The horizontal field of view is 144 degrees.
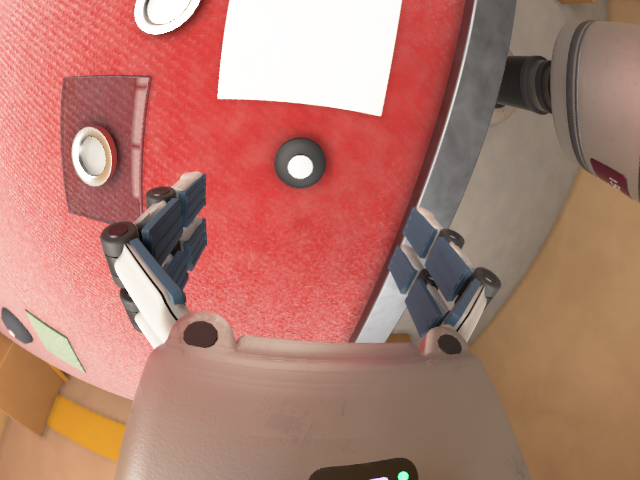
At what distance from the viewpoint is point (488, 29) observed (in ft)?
0.688

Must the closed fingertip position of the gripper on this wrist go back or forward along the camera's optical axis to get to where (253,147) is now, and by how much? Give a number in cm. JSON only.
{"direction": "forward", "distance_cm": 17.5}

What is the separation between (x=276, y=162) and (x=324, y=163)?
6.4 cm

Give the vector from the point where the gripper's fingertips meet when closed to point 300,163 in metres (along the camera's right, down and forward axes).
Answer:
(-0.017, -0.089, 0.166)

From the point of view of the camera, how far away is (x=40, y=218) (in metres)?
0.321

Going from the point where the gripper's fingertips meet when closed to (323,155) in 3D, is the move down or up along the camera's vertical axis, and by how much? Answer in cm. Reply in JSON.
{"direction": "up", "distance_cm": 10.2}

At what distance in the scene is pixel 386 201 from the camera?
15.13 inches

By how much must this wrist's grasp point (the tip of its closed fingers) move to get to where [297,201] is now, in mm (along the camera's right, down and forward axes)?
(-26, -48, 225)

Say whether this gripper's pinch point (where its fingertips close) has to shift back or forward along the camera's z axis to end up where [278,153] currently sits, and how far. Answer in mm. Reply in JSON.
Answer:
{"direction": "forward", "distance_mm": 167}

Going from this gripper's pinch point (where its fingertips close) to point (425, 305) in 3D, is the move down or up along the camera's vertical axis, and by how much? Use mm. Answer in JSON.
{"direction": "down", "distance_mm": 43}

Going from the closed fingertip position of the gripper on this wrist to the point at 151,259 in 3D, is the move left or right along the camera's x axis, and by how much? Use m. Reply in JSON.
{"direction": "left", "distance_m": 0.042}

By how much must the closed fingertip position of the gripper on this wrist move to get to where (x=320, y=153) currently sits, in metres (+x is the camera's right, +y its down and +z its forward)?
(0.008, -0.104, 0.170)

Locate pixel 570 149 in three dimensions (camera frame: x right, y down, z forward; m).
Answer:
(0.491, -0.177, 0.300)

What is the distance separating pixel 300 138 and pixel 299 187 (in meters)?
0.068

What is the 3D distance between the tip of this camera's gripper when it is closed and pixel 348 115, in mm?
229

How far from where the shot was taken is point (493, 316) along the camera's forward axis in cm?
195.1

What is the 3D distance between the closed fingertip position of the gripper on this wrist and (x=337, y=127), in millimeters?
223

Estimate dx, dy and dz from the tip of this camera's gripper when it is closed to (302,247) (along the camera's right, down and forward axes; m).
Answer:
(-0.021, 0.021, 0.270)

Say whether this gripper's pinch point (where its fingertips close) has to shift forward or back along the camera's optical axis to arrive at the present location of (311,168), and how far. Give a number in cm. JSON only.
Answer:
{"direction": "forward", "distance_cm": 17.1}

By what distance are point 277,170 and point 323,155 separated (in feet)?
0.211
